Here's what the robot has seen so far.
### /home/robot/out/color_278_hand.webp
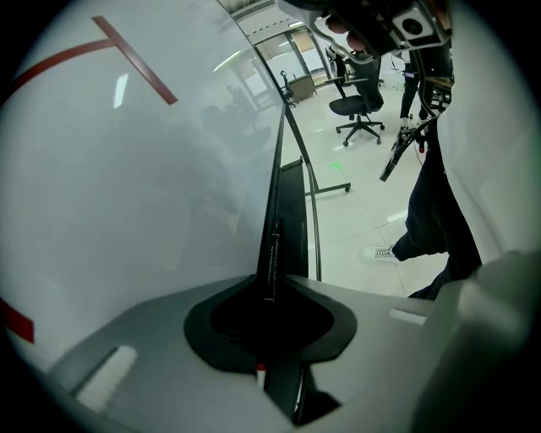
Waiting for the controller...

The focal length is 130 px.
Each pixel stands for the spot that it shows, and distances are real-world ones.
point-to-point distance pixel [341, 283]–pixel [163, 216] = 94 cm
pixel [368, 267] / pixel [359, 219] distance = 36 cm
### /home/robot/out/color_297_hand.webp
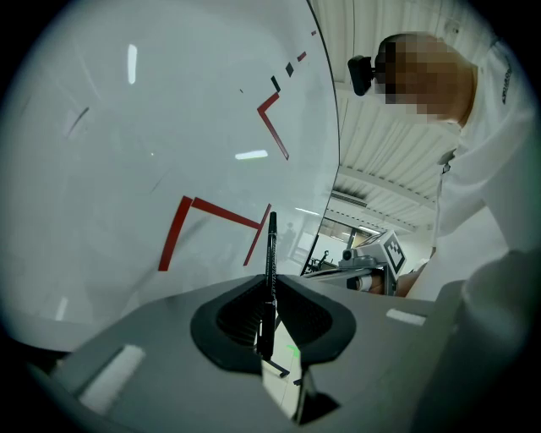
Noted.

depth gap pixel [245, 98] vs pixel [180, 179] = 2 cm
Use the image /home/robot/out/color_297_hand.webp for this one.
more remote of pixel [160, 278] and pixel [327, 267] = pixel [327, 267]
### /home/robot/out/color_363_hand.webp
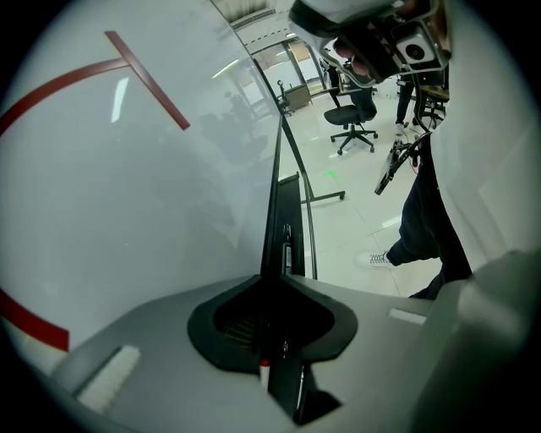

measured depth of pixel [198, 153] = 9 cm
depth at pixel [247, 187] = 15 cm
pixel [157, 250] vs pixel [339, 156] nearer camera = pixel [157, 250]
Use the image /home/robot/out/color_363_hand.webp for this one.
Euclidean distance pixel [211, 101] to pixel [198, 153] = 8 cm
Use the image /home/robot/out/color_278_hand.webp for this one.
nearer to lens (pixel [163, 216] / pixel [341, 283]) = pixel [163, 216]
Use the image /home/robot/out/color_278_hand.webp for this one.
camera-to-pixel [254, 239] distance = 12 cm
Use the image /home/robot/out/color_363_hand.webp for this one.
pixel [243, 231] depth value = 13 cm
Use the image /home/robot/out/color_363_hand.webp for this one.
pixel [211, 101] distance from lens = 11 cm
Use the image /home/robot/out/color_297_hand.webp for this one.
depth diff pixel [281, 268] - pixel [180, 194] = 30 cm
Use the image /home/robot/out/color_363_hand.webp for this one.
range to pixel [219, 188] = 10 cm
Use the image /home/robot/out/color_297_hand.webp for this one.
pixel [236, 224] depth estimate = 18 cm
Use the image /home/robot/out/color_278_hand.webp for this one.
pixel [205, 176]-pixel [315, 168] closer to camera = pixel [205, 176]
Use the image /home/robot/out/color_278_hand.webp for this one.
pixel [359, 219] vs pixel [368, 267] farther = pixel [359, 219]
